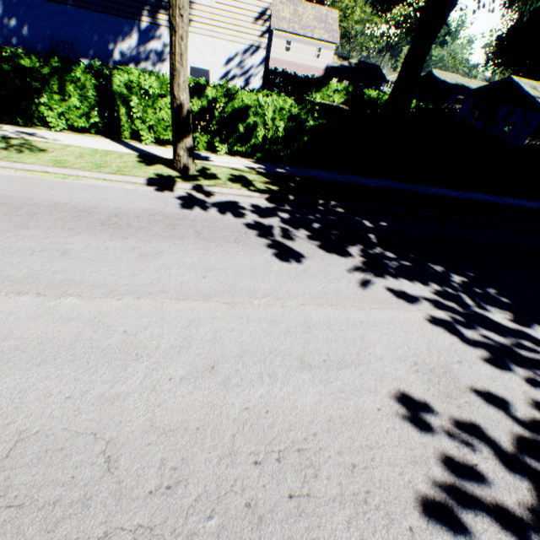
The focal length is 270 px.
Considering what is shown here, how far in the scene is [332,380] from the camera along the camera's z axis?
12.0 ft

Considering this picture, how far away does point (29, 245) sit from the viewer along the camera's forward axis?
473 centimetres

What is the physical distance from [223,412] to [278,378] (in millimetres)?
811

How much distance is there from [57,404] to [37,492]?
0.77 meters

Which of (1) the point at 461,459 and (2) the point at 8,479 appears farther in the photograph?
(1) the point at 461,459

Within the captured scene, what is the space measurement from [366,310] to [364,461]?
2461 mm

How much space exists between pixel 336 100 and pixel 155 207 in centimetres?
3861

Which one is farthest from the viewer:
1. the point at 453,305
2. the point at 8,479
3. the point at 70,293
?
the point at 453,305

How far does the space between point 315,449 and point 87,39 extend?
14880 millimetres

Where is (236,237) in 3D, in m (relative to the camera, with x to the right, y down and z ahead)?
(-0.75, -0.73, 6.08)

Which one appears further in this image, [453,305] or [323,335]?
[453,305]

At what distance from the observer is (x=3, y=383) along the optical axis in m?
2.95

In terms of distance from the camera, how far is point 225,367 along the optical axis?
3.55m

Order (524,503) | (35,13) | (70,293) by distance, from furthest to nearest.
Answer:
(35,13) > (70,293) > (524,503)

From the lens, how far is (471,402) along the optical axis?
376 cm

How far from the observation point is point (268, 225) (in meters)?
6.78

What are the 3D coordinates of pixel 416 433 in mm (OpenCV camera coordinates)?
(1792, 1998, 3305)

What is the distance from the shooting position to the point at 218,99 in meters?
9.20

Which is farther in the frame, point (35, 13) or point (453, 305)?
point (35, 13)

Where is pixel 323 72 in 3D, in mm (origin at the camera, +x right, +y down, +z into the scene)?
(9048, -33412, 45594)

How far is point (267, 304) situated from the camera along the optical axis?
4590mm

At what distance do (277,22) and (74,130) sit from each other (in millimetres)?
46978

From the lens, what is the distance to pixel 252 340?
3.96 meters
